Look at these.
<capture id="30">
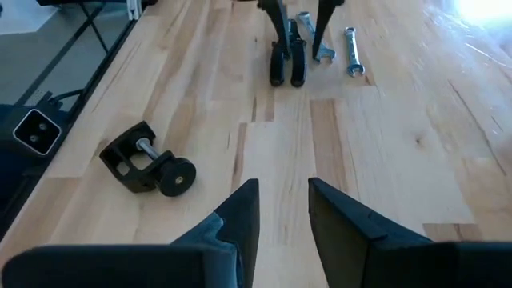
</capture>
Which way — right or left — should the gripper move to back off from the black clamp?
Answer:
right
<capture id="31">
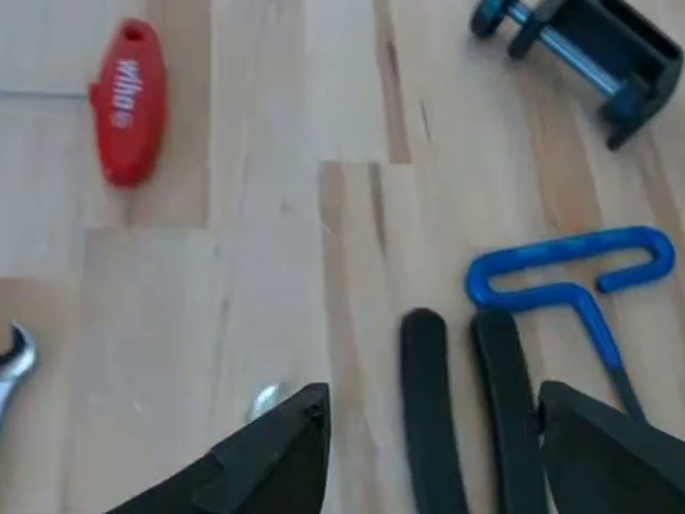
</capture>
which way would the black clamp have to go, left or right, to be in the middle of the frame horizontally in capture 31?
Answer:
left
